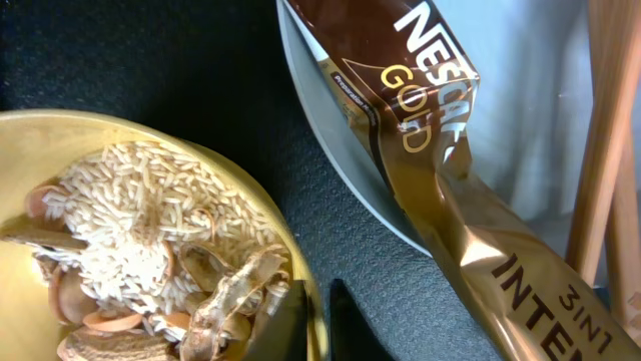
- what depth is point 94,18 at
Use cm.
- 10.8 cm
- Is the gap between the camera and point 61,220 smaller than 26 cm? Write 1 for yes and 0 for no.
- 1
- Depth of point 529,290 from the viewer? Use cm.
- 8.0 cm
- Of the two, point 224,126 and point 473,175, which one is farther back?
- point 224,126
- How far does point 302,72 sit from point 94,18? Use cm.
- 7.6 cm
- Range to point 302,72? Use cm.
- 9.3 cm
